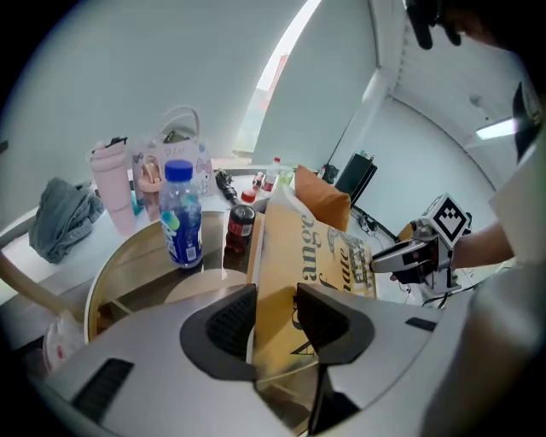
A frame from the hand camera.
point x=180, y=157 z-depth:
34.1 centimetres
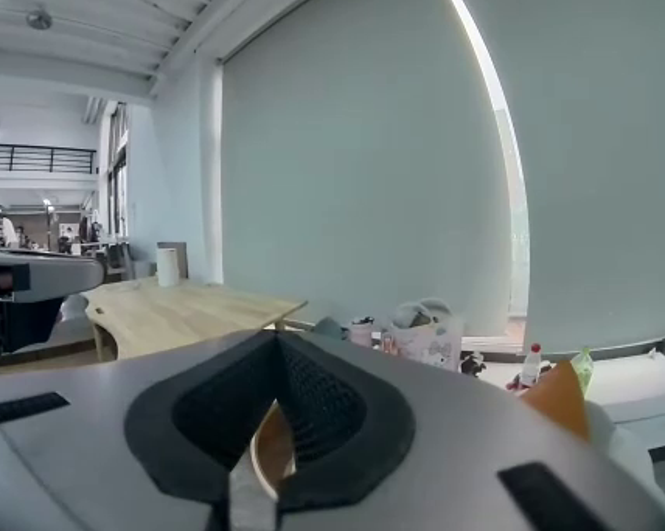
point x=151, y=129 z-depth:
187.2 centimetres
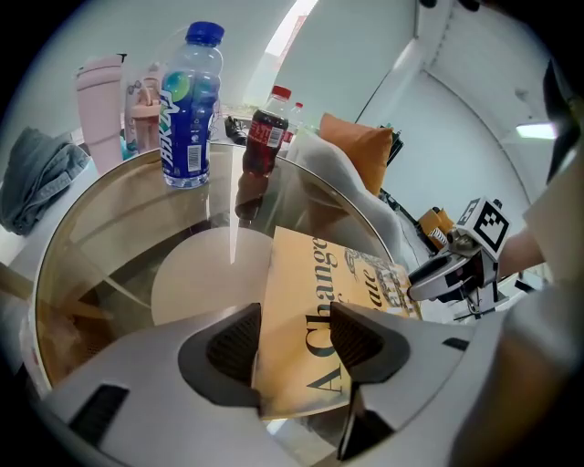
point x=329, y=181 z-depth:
36.7 centimetres
